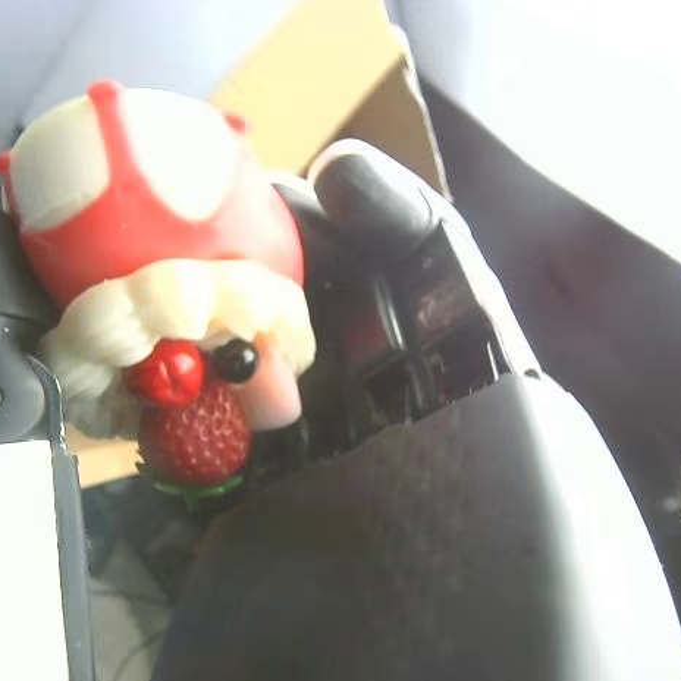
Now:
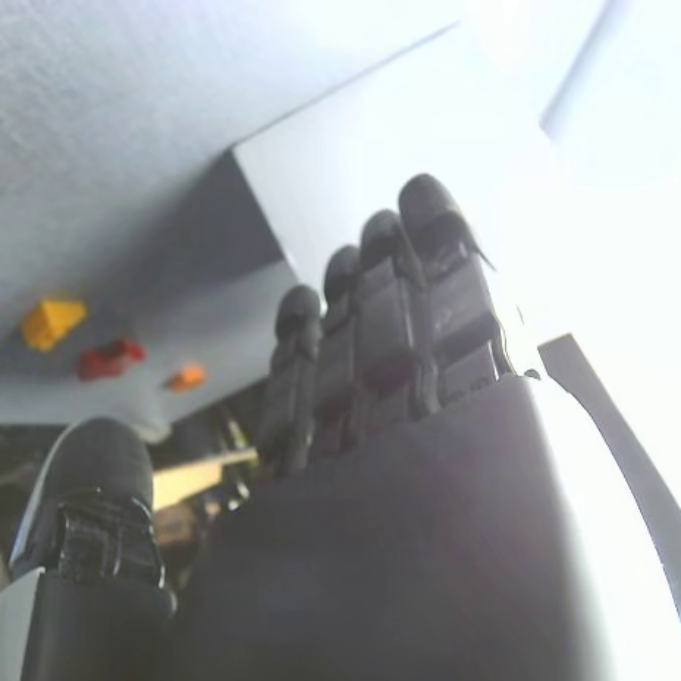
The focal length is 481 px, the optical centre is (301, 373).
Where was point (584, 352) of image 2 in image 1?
[574, 190]
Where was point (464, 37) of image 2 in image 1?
out of view
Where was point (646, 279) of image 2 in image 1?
[576, 68]
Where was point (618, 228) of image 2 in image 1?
[517, 29]
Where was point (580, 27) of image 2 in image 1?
out of view
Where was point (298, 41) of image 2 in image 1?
out of view
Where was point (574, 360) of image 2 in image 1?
[570, 205]
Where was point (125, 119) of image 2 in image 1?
out of view
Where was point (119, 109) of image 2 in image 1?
out of view
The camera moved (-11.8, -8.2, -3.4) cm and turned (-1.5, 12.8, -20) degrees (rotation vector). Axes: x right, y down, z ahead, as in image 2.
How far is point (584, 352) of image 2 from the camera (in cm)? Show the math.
Same point in image 1: (574, 190)
Lens distortion: small
With the camera's turn undone = (574, 190) rotated by (1.5, -12.8, 20) degrees = (491, 273)
Shift in x = 491 - 584 = -93 px
Pixels from centre = 491 - 301 = 190 px
Depth = (focal length * move right - pixels from centre * move ahead) / shift = (481 * (-11.8) - 190 * (-3.4)) / (-93) = (-5675.8 - (-646)) / (-93) = -5029.8 / (-93) = 54.1 cm
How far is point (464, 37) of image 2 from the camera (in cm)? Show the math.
Same point in image 1: out of view, so can't triangulate
Depth by eye ~ 25.4 cm
